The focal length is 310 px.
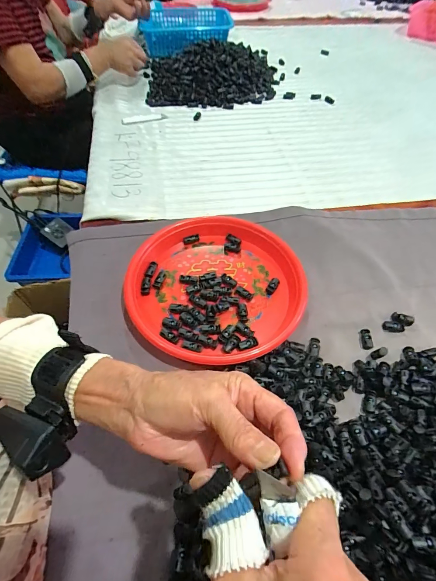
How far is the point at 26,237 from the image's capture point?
2.939 ft

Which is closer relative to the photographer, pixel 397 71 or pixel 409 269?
pixel 409 269

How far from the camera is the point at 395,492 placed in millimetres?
283

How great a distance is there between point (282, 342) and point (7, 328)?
0.997ft

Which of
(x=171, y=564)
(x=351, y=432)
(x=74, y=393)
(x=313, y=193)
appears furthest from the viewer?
(x=313, y=193)

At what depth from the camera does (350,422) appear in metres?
0.339

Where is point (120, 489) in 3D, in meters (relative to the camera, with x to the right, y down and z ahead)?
(-0.102, 0.209, 0.320)

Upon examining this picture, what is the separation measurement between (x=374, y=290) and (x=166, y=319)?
31.9 centimetres

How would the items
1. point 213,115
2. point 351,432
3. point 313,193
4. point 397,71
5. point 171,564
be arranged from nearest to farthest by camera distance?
1. point 171,564
2. point 351,432
3. point 313,193
4. point 213,115
5. point 397,71

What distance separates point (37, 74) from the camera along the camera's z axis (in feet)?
2.403

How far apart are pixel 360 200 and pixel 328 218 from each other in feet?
0.369

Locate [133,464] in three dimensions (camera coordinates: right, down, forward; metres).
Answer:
(-0.092, 0.190, 0.334)

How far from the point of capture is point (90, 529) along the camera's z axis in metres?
0.298

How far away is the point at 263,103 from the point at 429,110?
44.3cm

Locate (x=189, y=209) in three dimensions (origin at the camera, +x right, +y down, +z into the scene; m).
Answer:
(-0.053, -0.151, 0.574)

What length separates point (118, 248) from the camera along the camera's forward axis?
1.672 feet

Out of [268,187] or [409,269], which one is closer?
[409,269]

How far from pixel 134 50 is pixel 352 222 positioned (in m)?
0.765

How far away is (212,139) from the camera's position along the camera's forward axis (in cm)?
72.2

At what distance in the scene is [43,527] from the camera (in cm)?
28.5

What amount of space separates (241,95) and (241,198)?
1.382 feet

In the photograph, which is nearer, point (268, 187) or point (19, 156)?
point (268, 187)

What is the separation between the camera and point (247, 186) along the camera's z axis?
625mm
